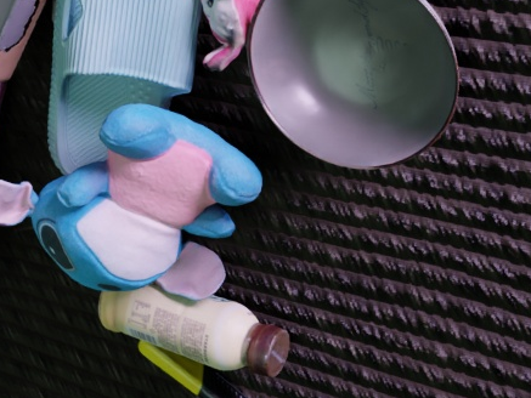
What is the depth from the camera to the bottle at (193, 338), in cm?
93.5
